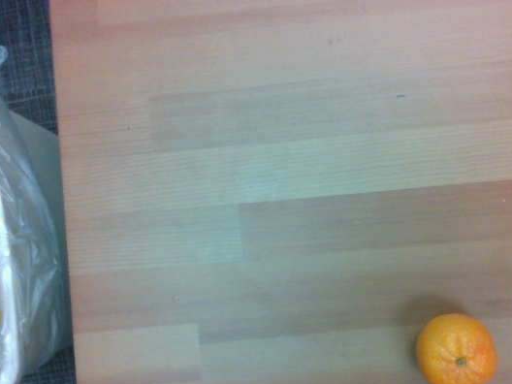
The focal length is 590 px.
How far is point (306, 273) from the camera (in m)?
0.426
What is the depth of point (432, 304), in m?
0.423
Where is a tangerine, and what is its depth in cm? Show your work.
Position in the image: (456, 354)
Opposite edges: (416, 354), (496, 354)
Apparent size = 496 - 416 = 80 px
True size ≈ 5.0 cm
Depth = focal length · true size / apparent size = 590 · 5.0 / 80 = 36.9 cm
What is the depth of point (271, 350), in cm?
42.3
